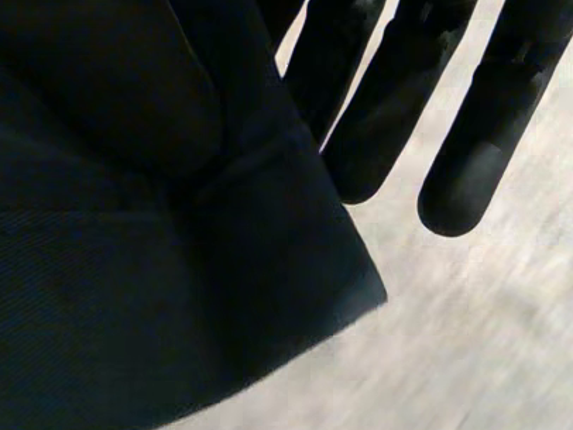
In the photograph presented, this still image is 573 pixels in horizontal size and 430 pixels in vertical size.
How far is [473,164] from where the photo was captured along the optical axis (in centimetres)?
11.9

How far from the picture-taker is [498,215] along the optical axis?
575mm

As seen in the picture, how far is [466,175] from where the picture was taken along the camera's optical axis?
120 millimetres

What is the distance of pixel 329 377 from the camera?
548 mm

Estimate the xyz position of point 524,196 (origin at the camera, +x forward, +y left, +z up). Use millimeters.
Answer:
(578, -247, 19)

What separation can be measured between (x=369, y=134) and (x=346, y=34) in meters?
0.024

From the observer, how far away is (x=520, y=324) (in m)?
0.543

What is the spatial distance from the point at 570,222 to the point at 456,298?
142 millimetres

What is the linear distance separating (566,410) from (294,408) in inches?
10.08

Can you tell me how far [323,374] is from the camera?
55.0 cm

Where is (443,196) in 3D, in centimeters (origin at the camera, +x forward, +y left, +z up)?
(12.1, -3.4, 0.4)

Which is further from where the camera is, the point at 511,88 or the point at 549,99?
the point at 549,99

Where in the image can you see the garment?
(21,309)

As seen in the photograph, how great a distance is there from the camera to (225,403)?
55.2 centimetres

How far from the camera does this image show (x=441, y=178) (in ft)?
0.400

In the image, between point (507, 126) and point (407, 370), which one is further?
point (407, 370)
